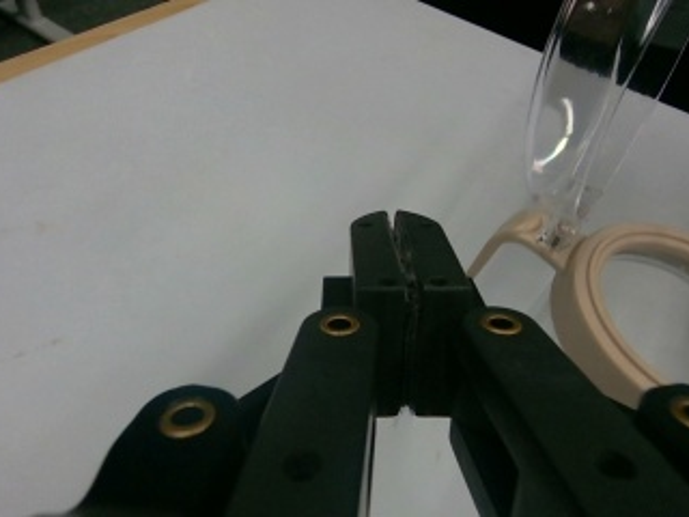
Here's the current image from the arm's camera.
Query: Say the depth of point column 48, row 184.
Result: Depth: 26.6 cm.
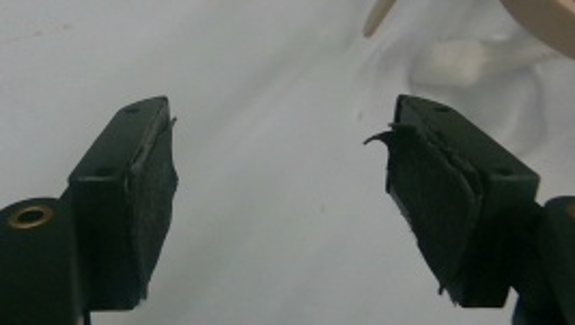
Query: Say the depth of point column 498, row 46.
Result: Depth: 27.7 cm.
